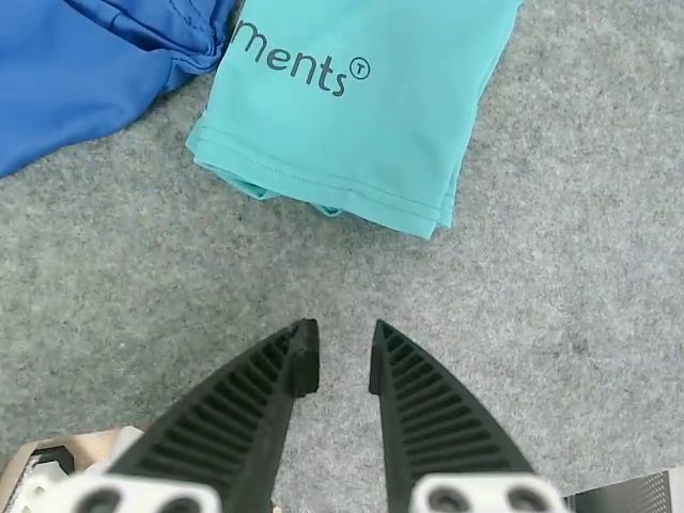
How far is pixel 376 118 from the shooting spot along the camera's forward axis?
25.5 cm

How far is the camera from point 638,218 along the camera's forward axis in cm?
33.5

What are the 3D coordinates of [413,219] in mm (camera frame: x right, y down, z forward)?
(32, -20, 254)

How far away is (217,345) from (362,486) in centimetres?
12.0

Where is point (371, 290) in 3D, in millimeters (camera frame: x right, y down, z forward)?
(11, 19, 281)

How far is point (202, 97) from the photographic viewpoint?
0.251 metres

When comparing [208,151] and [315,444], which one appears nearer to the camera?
[208,151]

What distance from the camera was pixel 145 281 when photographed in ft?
0.807

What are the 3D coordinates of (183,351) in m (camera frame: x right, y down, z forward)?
(-0.089, 0.049, 0.253)

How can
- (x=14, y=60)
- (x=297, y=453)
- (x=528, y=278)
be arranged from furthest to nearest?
(x=528, y=278)
(x=297, y=453)
(x=14, y=60)

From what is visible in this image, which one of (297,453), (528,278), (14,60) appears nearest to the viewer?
(14,60)

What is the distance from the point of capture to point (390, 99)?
10.12 inches

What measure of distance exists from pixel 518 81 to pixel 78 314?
28.4cm

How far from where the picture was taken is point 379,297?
283 mm

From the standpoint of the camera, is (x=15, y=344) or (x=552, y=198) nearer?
(x=15, y=344)

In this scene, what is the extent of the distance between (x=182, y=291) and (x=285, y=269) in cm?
5.5

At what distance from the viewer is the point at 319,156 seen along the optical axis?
0.801ft

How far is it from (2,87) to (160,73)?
0.225ft

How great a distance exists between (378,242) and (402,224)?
3.2 centimetres

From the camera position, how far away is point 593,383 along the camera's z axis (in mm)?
329

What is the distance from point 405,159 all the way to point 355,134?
0.097 ft

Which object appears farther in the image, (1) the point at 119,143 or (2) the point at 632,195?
(2) the point at 632,195

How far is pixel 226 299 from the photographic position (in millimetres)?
258
